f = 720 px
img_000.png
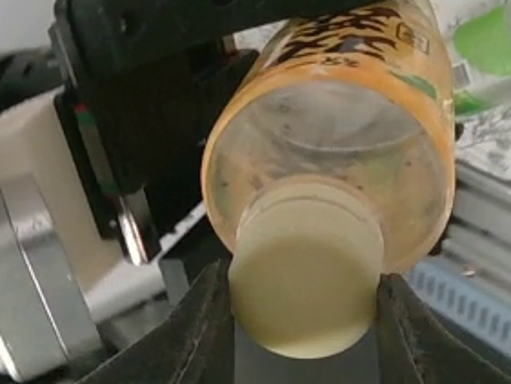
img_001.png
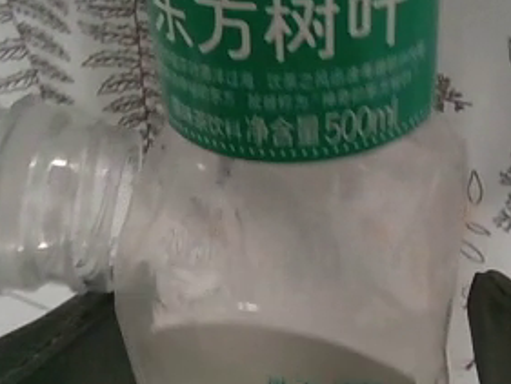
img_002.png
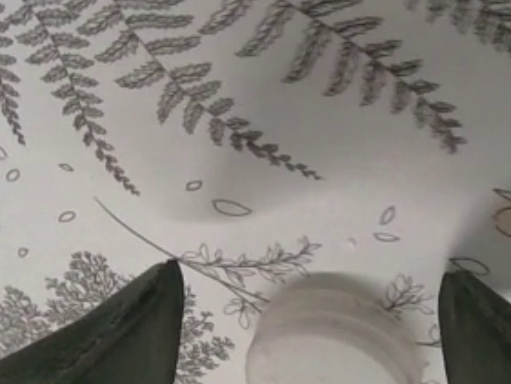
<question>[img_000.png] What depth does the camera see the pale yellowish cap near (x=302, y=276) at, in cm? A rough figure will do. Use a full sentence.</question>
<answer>From where the picture was taken, the pale yellowish cap near (x=302, y=276) is about 14 cm away.</answer>
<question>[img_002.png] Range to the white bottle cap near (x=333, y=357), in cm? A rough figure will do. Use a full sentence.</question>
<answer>The range from the camera to the white bottle cap near (x=333, y=357) is 16 cm.</answer>
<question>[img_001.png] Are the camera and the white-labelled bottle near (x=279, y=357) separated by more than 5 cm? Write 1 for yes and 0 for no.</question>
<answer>1</answer>
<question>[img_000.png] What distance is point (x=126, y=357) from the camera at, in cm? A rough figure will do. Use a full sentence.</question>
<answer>Measured from the camera, point (x=126, y=357) is 10 cm away.</answer>
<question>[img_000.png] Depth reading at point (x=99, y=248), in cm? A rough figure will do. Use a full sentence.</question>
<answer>The camera is separated from point (x=99, y=248) by 27 cm.</answer>
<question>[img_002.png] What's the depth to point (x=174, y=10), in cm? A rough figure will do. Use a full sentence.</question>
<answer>The camera sees point (x=174, y=10) at a depth of 13 cm.</answer>
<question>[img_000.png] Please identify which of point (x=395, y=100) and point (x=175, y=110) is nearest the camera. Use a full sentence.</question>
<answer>Of point (x=395, y=100) and point (x=175, y=110), the camera is closer to point (x=395, y=100).</answer>
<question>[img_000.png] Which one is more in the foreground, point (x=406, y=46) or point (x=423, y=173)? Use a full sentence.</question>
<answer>Between point (x=406, y=46) and point (x=423, y=173), the one more in the foreground is point (x=423, y=173).</answer>
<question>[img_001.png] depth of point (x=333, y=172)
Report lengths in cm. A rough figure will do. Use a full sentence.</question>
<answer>Relative to the camera, point (x=333, y=172) sits at a depth of 9 cm.</answer>
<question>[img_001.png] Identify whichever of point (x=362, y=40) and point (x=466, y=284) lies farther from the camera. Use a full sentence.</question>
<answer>In terms of distance to the camera, between point (x=362, y=40) and point (x=466, y=284) the larger belongs to point (x=466, y=284).</answer>
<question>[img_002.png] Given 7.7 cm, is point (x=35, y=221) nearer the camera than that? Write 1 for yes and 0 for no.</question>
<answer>0</answer>
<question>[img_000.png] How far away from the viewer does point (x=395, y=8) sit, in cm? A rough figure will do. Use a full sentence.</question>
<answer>The camera sees point (x=395, y=8) at a depth of 23 cm.</answer>
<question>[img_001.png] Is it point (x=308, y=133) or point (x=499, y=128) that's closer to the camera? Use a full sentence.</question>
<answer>Between point (x=308, y=133) and point (x=499, y=128), the one closer to the camera is point (x=308, y=133).</answer>
